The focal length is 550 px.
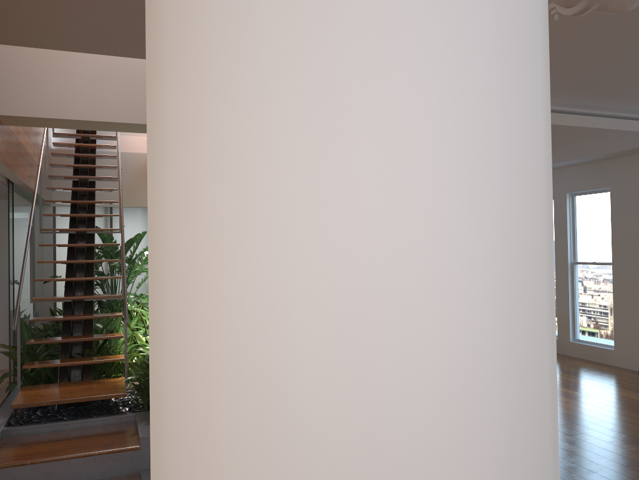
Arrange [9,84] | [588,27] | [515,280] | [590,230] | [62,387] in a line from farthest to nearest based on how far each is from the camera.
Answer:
[590,230], [62,387], [9,84], [588,27], [515,280]

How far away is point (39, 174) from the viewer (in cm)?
567

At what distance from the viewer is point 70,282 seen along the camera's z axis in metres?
5.43

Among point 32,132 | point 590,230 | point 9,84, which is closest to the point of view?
point 9,84

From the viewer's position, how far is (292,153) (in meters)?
0.32

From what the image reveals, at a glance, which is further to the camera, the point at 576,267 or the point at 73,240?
the point at 576,267

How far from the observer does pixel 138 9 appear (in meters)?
2.57

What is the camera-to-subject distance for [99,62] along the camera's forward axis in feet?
13.7

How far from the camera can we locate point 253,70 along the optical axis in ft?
1.08

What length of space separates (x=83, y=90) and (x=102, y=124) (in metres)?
0.27

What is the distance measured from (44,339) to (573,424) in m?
4.66

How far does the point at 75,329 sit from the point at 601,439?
15.3 ft

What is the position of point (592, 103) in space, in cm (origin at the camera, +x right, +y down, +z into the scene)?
(217, -108, 440)

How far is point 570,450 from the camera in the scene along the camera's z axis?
4267 mm

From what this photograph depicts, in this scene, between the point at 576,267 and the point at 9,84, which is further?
the point at 576,267

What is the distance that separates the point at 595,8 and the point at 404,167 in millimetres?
1413

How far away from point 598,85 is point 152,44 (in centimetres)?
418

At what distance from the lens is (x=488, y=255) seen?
1.09ft

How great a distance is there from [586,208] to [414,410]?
27.4 feet

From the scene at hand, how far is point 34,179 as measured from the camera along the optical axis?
5988mm

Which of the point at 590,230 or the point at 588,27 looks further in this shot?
the point at 590,230

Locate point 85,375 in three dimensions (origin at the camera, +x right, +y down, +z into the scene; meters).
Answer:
(-1.97, 1.13, 4.65)

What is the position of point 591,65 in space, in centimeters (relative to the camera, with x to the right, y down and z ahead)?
(170, -109, 347)
